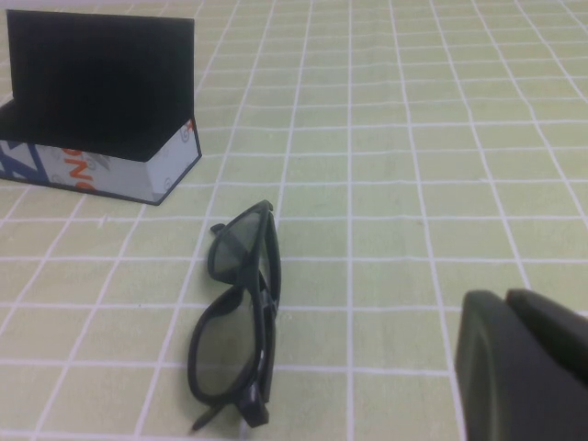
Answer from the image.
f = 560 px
A straight line from pixel x=444, y=34 to the case near x=96, y=102 would be 383 mm long.
From where the picture was taken, the case near x=96, y=102 is about 420 mm away.
From where the picture was taken, pixel x=338, y=121 is about 479 mm away.
The range from the camera to pixel x=31, y=20 is 423 mm.
Pixel x=73, y=33 has a depth from the camera of 413 mm.
Seen from the camera, pixel x=197, y=157 lies at a depth of 443 mm.
The camera is separated from pixel x=235, y=99 by 524 mm.
Relative to the camera, pixel x=250, y=41 sits at a depth of 626 mm.
